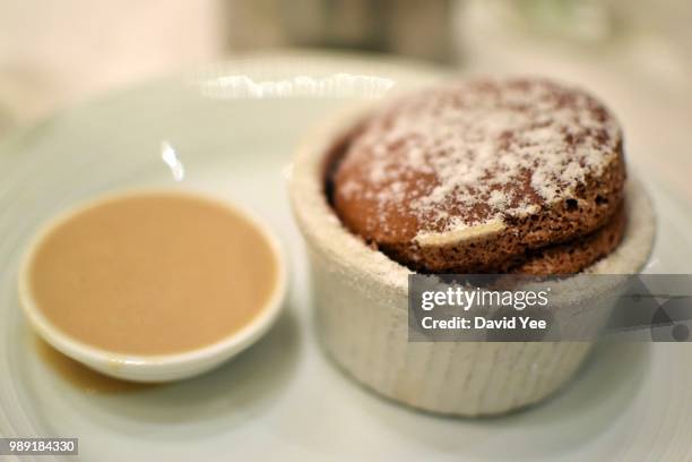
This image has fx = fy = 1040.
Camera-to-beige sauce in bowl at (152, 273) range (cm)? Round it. 27
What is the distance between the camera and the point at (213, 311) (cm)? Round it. 26
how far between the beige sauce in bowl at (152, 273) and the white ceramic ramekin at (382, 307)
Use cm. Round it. 6
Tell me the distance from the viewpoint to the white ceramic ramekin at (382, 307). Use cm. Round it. 25
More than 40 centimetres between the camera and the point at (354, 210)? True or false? False
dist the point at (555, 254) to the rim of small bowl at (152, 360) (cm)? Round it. 10
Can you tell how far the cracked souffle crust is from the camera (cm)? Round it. 25
